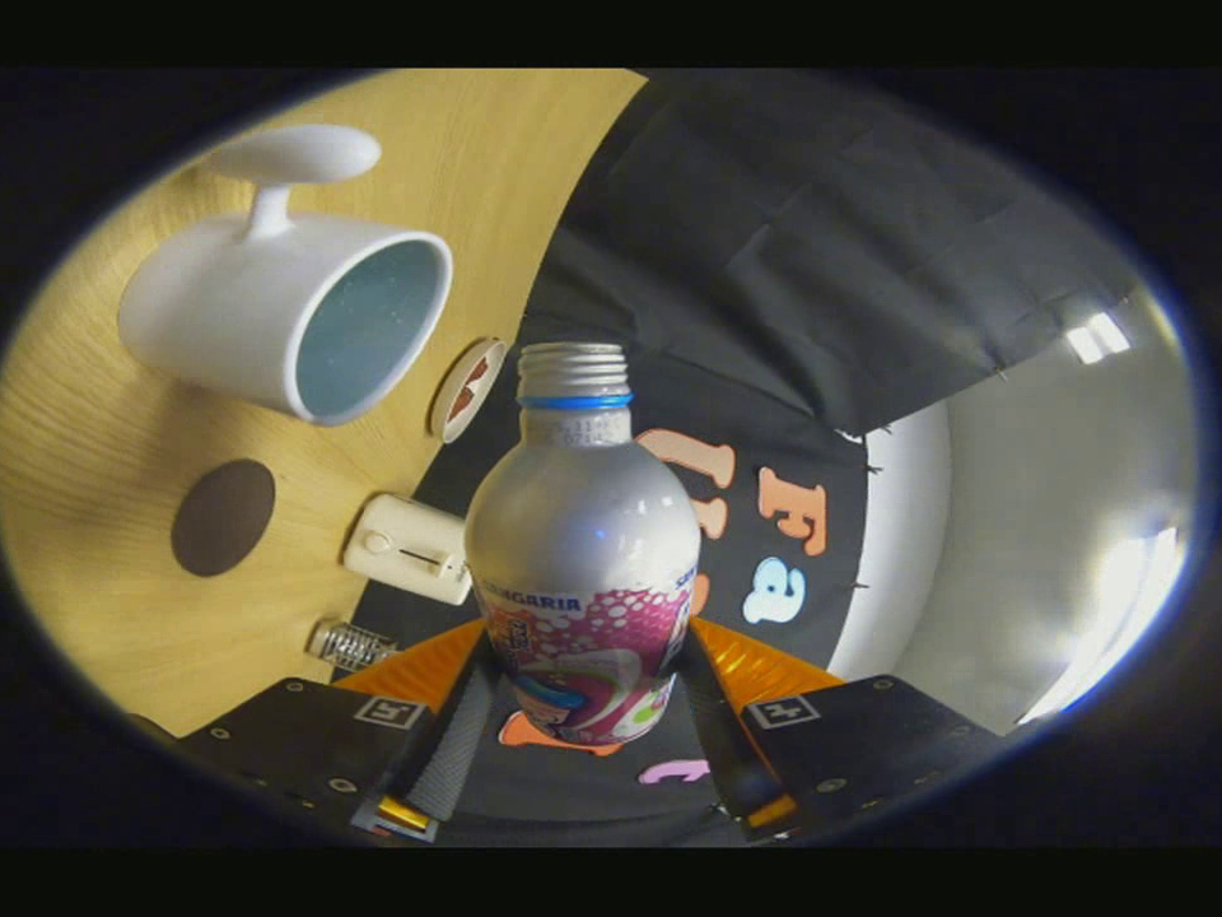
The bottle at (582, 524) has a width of 0.060 m.
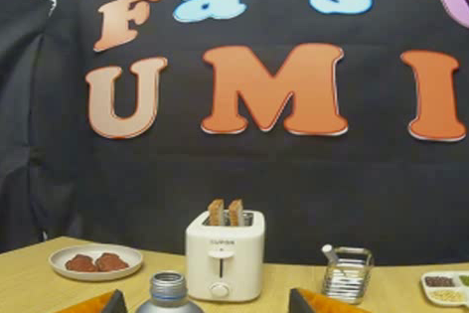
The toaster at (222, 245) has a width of 0.129 m.
